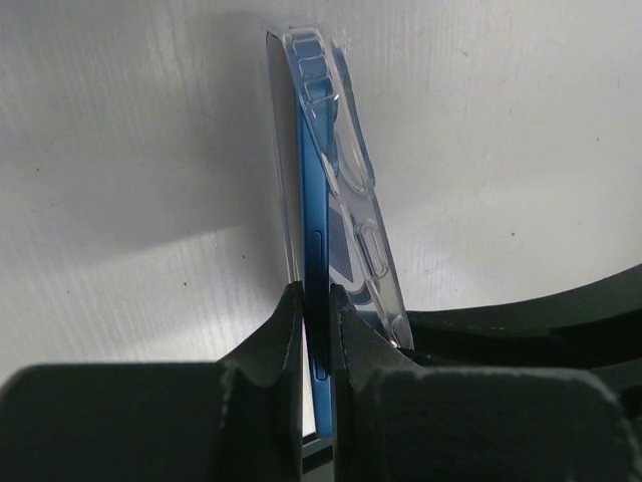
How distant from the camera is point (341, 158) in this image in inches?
4.68

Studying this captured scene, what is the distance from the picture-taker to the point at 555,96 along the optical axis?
0.666ft

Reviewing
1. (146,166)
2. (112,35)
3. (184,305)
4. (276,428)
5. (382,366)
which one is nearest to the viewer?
(276,428)

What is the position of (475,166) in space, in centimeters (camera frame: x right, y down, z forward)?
(7.9, -4.2, 20.4)

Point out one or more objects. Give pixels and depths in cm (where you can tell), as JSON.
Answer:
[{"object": "clear case", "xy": [366, 216]}, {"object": "blue phone", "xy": [319, 251], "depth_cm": 12.0}]

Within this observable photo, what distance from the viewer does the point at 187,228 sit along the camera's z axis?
16.0 cm

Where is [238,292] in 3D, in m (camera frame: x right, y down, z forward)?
(-0.040, 0.021, 0.184)

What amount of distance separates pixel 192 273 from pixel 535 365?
0.133m

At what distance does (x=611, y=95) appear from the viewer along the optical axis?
219 millimetres

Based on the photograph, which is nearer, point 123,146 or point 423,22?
point 123,146

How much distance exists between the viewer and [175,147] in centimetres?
14.3

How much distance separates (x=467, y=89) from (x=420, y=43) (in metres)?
0.035

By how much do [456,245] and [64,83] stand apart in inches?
7.75

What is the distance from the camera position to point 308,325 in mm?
125

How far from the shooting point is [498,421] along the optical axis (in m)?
0.031

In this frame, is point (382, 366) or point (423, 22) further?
point (423, 22)

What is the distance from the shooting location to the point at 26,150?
12.6 cm

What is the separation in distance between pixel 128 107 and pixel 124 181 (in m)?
0.026
